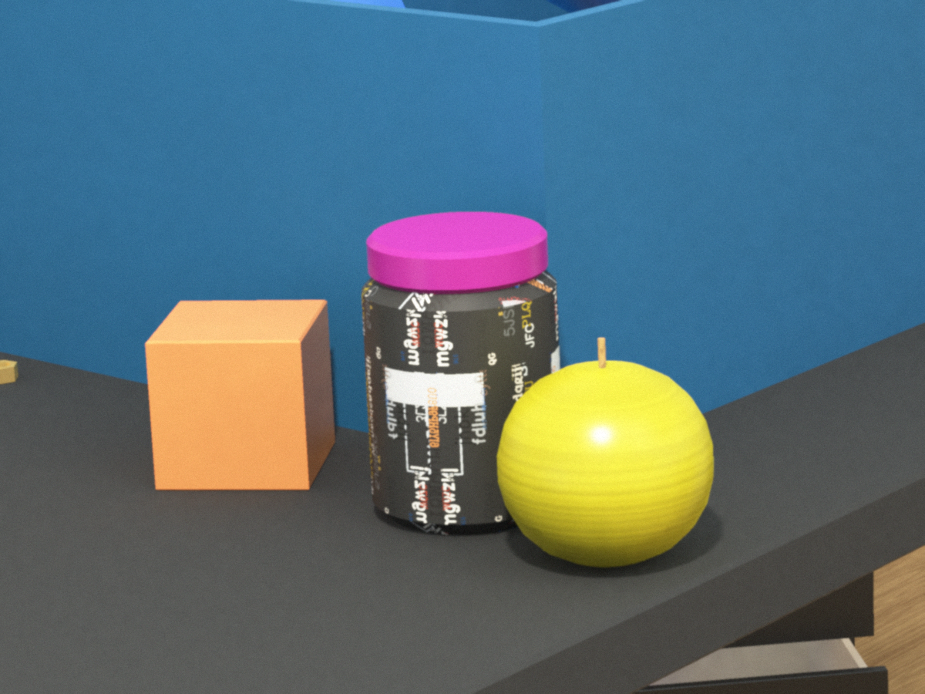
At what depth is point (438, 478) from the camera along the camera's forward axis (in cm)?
113.2

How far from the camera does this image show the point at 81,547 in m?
1.15

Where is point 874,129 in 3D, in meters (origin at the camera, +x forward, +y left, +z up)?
(1.336, -0.172, 0.090)

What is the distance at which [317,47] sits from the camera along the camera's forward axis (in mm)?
1236

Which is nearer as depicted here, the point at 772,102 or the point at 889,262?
the point at 772,102

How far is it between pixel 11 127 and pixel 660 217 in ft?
0.99

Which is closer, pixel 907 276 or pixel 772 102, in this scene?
pixel 772 102

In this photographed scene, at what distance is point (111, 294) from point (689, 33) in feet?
0.92

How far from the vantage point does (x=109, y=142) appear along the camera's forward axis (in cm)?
132.7

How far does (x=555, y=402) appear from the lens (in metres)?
1.08

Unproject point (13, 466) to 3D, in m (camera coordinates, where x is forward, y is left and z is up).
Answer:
(1.245, 0.174, -0.046)

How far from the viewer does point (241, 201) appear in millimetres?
1283

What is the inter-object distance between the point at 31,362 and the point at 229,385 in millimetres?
220

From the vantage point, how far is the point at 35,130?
53.40 inches

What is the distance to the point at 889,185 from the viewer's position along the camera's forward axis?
1351 mm

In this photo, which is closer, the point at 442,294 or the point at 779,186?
the point at 442,294

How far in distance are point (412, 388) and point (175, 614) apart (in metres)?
0.12
